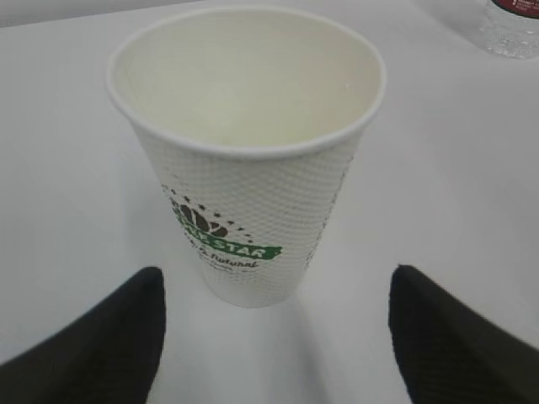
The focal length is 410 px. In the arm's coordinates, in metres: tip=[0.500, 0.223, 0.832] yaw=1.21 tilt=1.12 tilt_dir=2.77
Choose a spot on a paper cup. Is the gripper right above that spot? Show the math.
Paper cup: at (250, 159)
Spot straight below the gripper: (271, 391)
Gap right in the picture: about -0.008 m
Gap up in the picture: about 0.022 m
Picture right, in the arm's axes = (cos(yaw), sin(yaw)) = (cos(1.21), sin(1.21)) = (0.353, 0.936)
Picture up, in the arm's axes = (-sin(yaw), cos(yaw)) = (-0.936, 0.353)
Move = gap right * picture right + gap up * picture up = -0.008 * (0.353, 0.936) + 0.022 * (-0.936, 0.353) = (-0.023, 0.000) m
Goal = tip + move = (0.500, 0.223) + (-0.023, 0.000) = (0.477, 0.223) m
Distance to move = sqrt((-0.023)^2 + 0.000^2) = 0.023 m
Lined up (within 0.02 m)? 0.023 >= 0.02, so no
